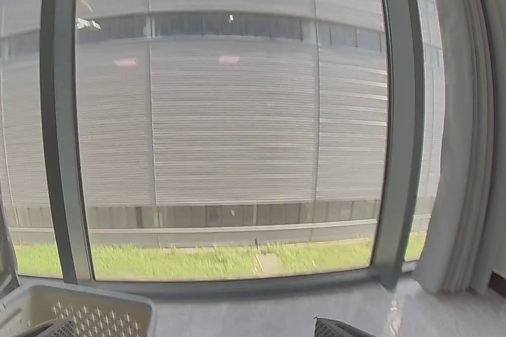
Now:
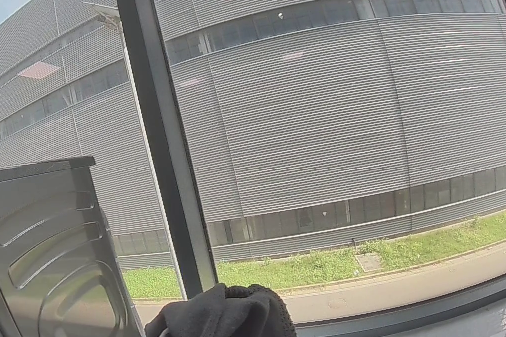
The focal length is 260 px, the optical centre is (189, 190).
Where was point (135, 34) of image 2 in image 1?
[51, 18]
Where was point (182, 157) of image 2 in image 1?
[70, 123]
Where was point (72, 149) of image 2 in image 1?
out of view
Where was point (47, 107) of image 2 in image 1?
out of view
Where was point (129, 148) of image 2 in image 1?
[31, 110]
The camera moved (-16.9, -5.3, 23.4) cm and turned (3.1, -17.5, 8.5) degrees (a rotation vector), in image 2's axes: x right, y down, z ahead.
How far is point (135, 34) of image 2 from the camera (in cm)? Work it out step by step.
Match in image 1: (51, 18)
Lens distortion: too large to triangulate
Depth by eye ≈ 71.2 cm
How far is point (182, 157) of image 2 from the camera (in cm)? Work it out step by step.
Match in image 1: (70, 123)
Lens distortion: too large to triangulate
Depth by eye ≈ 83.7 cm
